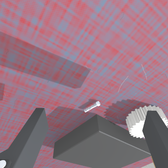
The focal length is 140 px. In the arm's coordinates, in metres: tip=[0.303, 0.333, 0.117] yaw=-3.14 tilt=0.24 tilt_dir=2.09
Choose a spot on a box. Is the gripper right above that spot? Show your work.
Box: pixel (100, 146)
Where the gripper would land: (92, 99)
Offset right in the image ≈ 0.007 m
Offset up in the image ≈ -0.056 m
Image right, in the arm's axes = (cos(yaw), sin(yaw)) = (cos(-3.14), sin(-3.14)) = (-1.000, -0.002)
Image up, in the arm's axes = (-sin(yaw), cos(yaw)) = (0.002, -1.000)
Move = offset right × image right + offset up × image up = 0.007 × (-1.000, -0.002) + (-0.056) × (0.002, -1.000) = (-0.007, 0.056) m
Target = tip + move = (0.303, 0.333) + (-0.007, 0.056) = (0.296, 0.389) m
Length of the move = √((-0.007)² + 0.056²) = 0.056 m
Lined up (within 0.02 m)? 0.056 ≥ 0.02, so no
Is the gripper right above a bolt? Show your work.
Bolt: pixel (96, 104)
Where the gripper would land: (92, 99)
Offset right in the image ≈ 0.004 m
Offset up in the image ≈ -0.003 m
Image right, in the arm's axes = (cos(yaw), sin(yaw)) = (cos(-3.14), sin(-3.14)) = (-1.000, -0.002)
Image up, in the arm's axes = (-sin(yaw), cos(yaw)) = (0.002, -1.000)
Move = offset right × image right + offset up × image up = 0.004 × (-1.000, -0.002) + (-0.003) × (0.002, -1.000) = (-0.004, 0.003) m
Target = tip + move = (0.303, 0.333) + (-0.004, 0.003) = (0.299, 0.336) m
Length of the move = √((-0.004)² + 0.003²) = 0.005 m
Lined up (within 0.02 m)? 0.005 < 0.02, so yes
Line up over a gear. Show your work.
Gear: pixel (139, 118)
Where the gripper would land: (92, 99)
Offset right in the image ≈ 0.046 m
Offset up in the image ≈ -0.021 m
Image right, in the arm's axes = (cos(yaw), sin(yaw)) = (cos(-3.14), sin(-3.14)) = (-1.000, -0.002)
Image up, in the arm's axes = (-sin(yaw), cos(yaw)) = (0.002, -1.000)
Move = offset right × image right + offset up × image up = 0.046 × (-1.000, -0.002) + (-0.021) × (0.002, -1.000) = (-0.046, 0.021) m
Target = tip + move = (0.303, 0.333) + (-0.046, 0.021) = (0.257, 0.354) m
Length of the move = √((-0.046)² + 0.021²) = 0.051 m
Lined up before the move (within 0.02 m)? 0.051 ≥ 0.02, so no
